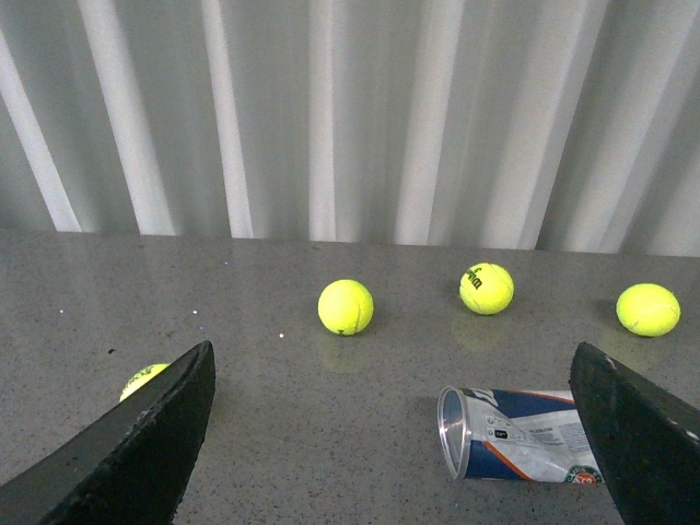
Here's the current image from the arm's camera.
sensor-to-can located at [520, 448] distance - 328 millimeters.
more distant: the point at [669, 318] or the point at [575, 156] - The point at [575, 156].
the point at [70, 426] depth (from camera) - 405 millimeters.
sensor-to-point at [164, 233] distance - 750 millimeters.
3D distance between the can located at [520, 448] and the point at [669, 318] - 337 millimeters.
